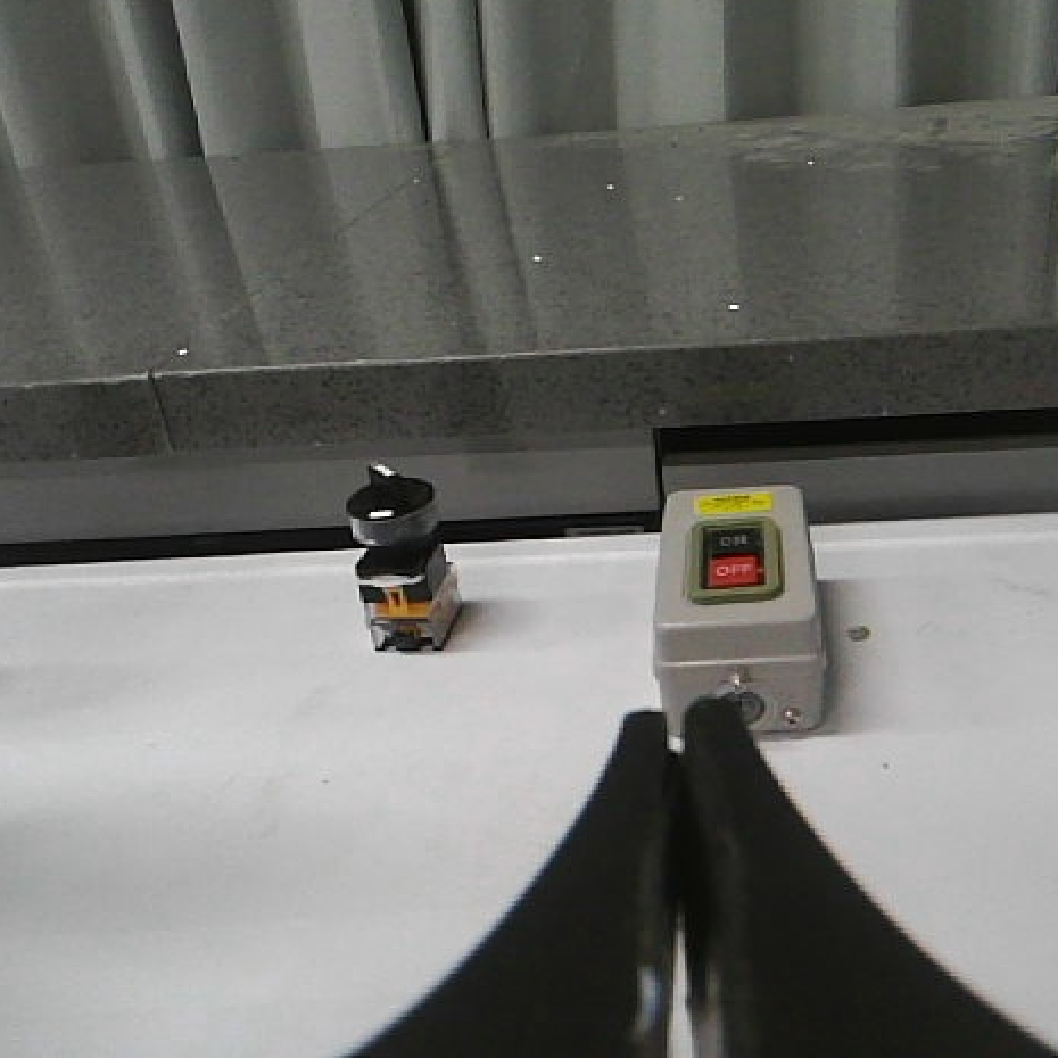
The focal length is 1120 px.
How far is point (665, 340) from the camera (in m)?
0.50
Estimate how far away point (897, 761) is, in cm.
38.0
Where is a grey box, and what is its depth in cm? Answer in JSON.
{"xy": [736, 608], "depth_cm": 38.1}
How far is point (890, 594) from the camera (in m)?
0.47
